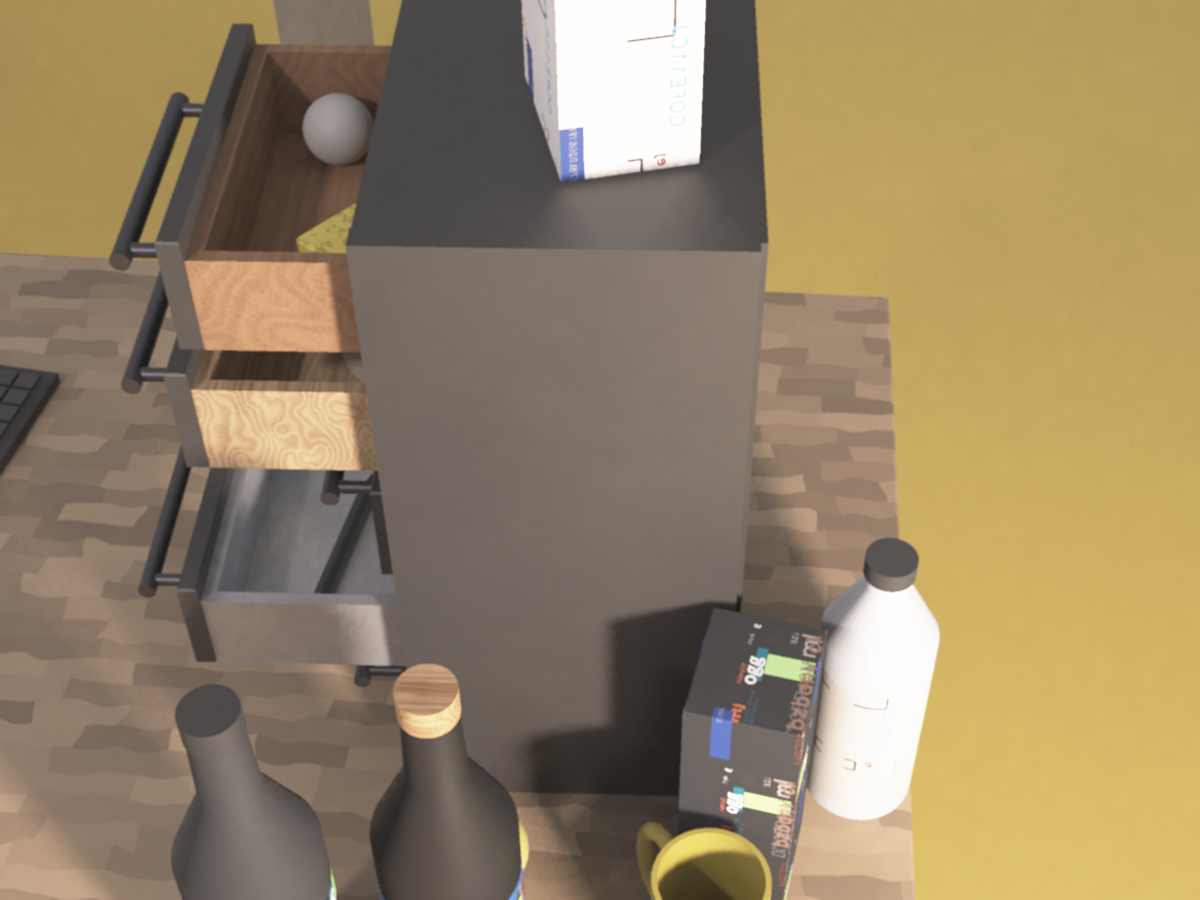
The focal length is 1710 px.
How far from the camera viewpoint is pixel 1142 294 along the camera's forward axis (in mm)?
2602

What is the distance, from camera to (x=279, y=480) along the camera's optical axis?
1.160m

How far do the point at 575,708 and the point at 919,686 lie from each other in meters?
0.206

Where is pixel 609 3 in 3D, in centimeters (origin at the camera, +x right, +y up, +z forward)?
(0.4, 19.9, 76.1)

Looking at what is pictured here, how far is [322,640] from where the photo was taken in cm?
103.6

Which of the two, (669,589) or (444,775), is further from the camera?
(669,589)

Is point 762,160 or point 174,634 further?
point 174,634

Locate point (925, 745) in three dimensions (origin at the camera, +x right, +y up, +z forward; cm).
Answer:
(38.5, -35.0, 202.3)

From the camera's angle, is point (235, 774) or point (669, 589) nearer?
point (235, 774)

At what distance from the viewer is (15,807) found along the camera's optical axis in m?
1.099

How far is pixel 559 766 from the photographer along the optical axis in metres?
1.081

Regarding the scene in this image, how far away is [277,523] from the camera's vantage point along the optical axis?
113.2 centimetres

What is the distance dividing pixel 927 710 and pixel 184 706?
4.648ft

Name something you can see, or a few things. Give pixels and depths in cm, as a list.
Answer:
- ball [338, 129]: 94.8 cm
- bottle [442, 806]: 82.5 cm

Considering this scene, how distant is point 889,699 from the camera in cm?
99.7

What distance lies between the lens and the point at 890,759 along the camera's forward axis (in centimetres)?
104.3

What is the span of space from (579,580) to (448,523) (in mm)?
83

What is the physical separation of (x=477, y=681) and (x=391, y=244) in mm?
329
